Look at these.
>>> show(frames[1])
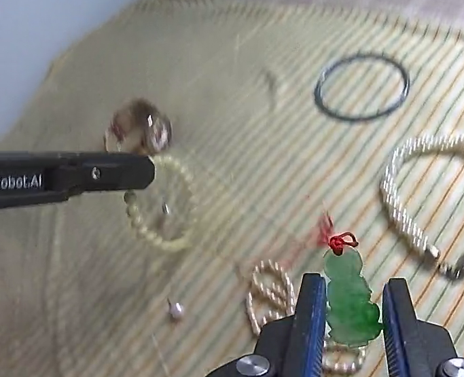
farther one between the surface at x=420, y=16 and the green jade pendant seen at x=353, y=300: the surface at x=420, y=16
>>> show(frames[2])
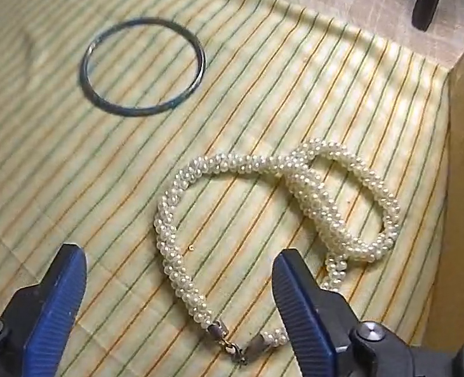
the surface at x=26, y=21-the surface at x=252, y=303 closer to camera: the surface at x=252, y=303
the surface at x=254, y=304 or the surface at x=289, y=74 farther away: the surface at x=289, y=74
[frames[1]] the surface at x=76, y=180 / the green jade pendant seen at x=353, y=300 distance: 5 in
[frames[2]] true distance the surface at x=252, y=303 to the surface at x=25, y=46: 8 in
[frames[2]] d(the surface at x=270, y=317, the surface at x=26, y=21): 9 in
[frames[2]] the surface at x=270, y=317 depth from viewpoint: 6 in
